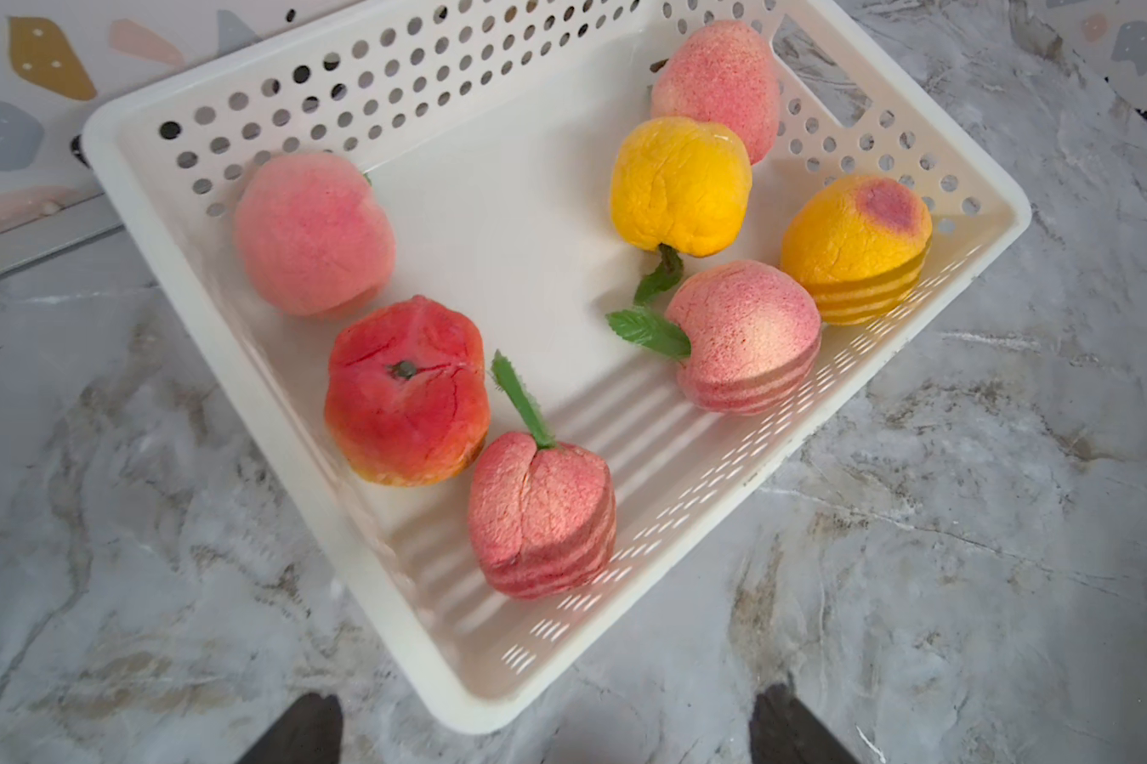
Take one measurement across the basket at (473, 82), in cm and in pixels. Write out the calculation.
Actual size ~ 25.1 cm
Edge pixels: (317, 21), (758, 484)
Apparent size = sqrt((758 - 317)**2 + (484 - 21)**2) = 639 px
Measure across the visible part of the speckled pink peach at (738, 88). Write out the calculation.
Actual size ~ 6.3 cm
Edge pixels: (670, 56), (778, 108)
Apparent size = sqrt((778 - 670)**2 + (108 - 56)**2) = 120 px
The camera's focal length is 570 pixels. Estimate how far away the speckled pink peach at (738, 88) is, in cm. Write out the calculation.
Depth = focal length * actual size / apparent size = 570 * 6.3 / 120 = 29.9 cm
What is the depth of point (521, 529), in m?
0.22
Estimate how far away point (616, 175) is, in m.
0.29
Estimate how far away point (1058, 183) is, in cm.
40.4
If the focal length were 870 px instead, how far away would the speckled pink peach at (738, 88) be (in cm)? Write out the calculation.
Depth = focal length * actual size / apparent size = 870 * 6.3 / 120 = 45.7 cm
